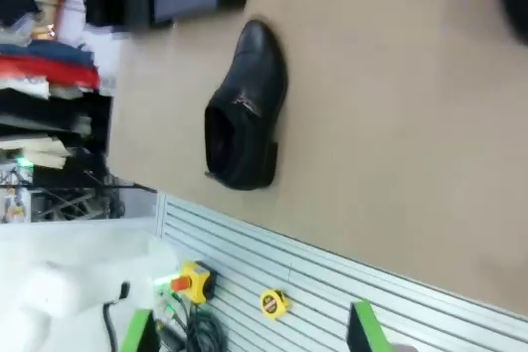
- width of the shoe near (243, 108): 10 cm
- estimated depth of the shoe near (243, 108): 49 cm
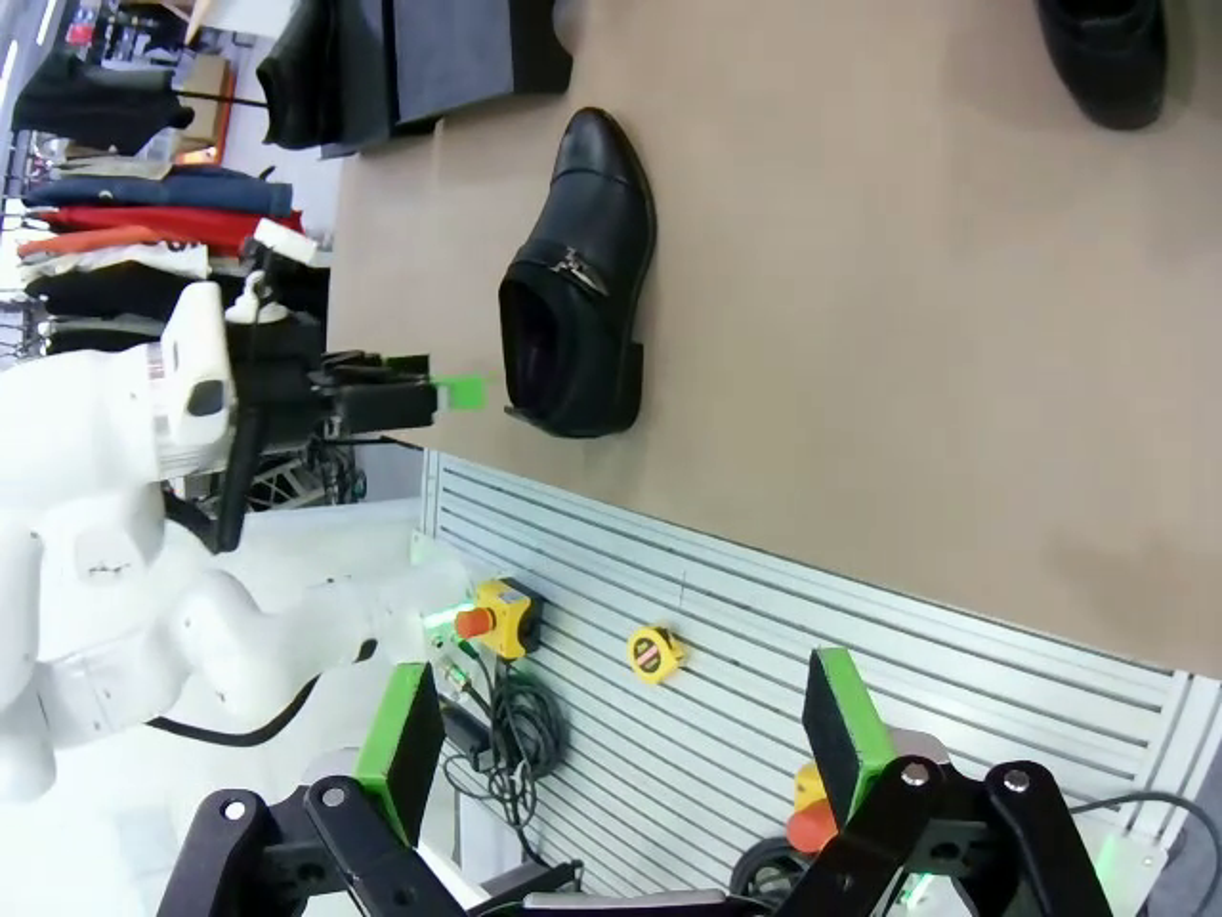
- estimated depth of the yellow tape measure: 72 cm
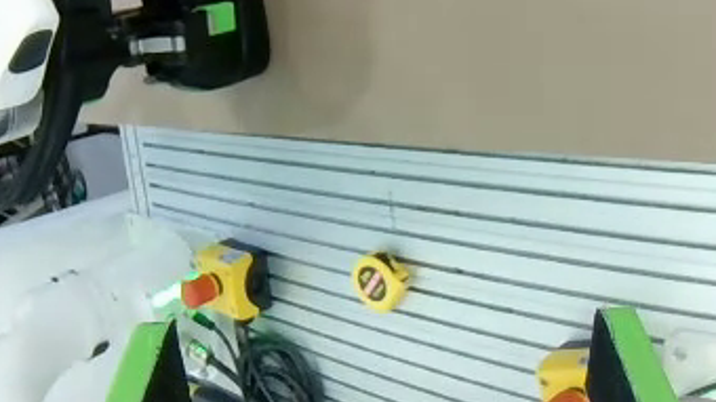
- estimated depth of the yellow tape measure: 78 cm
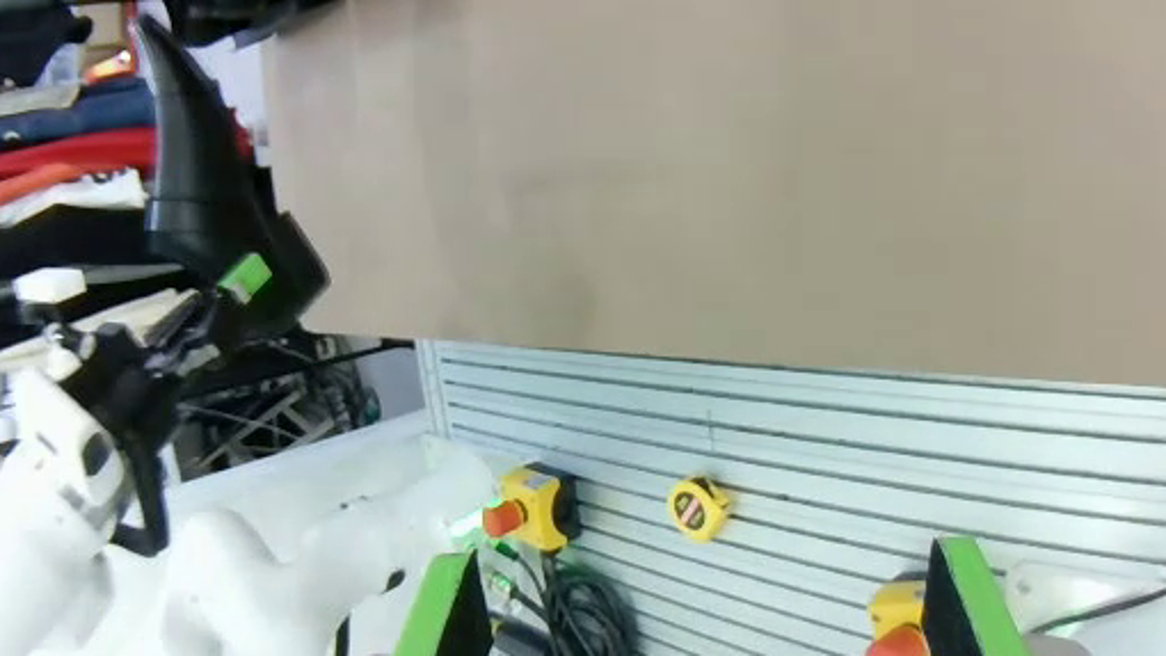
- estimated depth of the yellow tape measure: 78 cm
